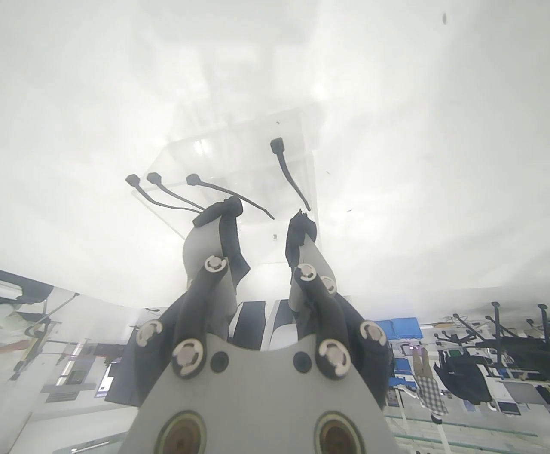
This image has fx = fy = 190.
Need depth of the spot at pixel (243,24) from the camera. 0.079 meters.
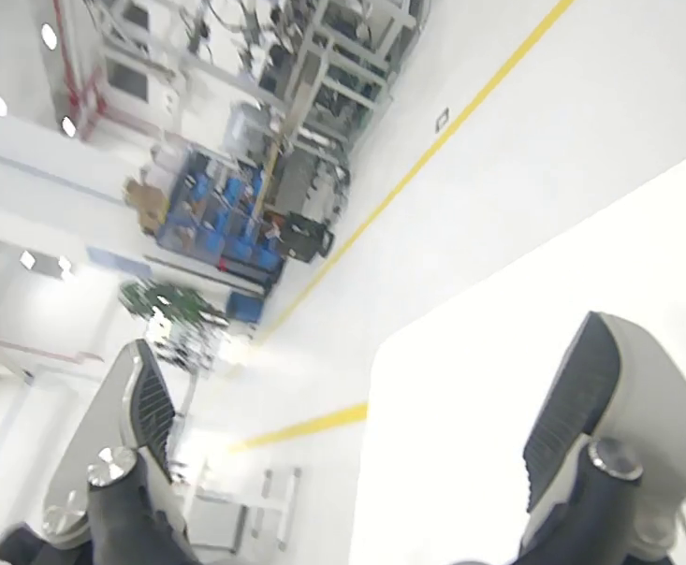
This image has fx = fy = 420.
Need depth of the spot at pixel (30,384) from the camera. 6.591 meters.
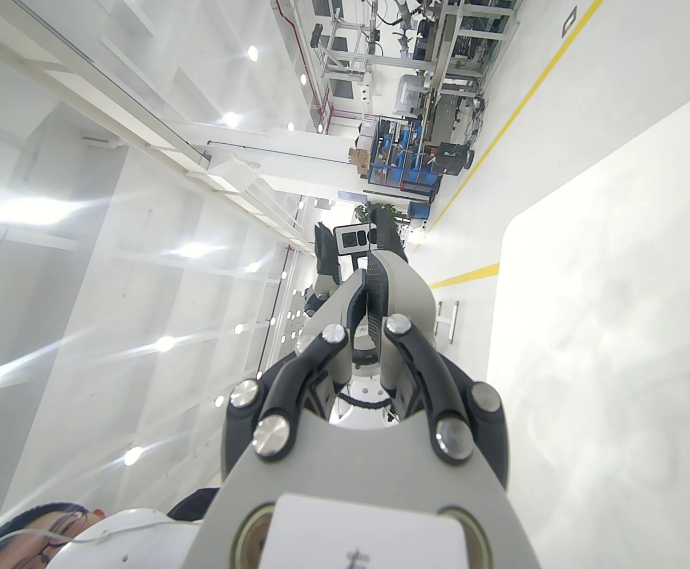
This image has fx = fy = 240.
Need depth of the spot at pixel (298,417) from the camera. 0.066 meters.
